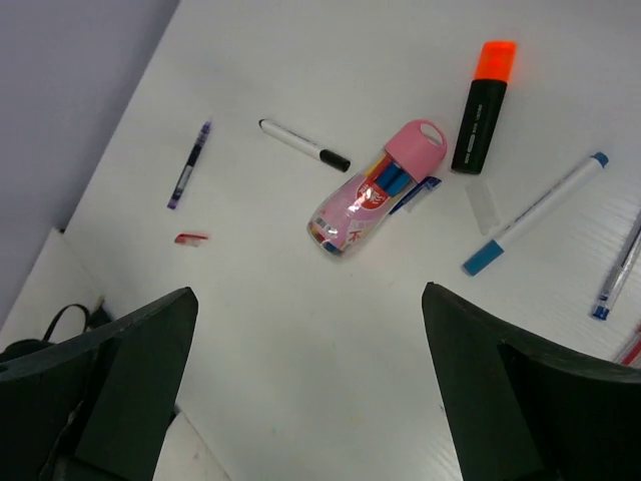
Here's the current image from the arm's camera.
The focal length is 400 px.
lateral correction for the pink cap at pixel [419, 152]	right 8.0 centimeters
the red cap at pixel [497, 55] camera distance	30.3 centimeters
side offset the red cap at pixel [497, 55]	right 14.1 centimeters
